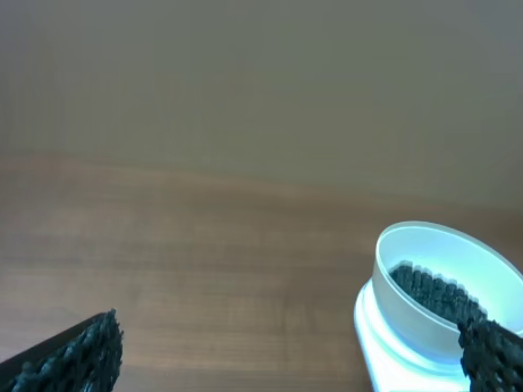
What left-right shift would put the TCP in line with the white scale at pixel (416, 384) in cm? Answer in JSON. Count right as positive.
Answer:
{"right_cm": 11.1}
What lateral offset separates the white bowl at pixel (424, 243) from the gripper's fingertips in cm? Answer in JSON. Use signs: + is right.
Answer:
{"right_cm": 15.2}
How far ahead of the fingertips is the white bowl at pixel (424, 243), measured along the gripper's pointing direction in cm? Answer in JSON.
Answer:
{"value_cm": 31.6}
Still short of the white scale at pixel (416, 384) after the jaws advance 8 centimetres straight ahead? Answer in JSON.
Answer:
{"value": true}
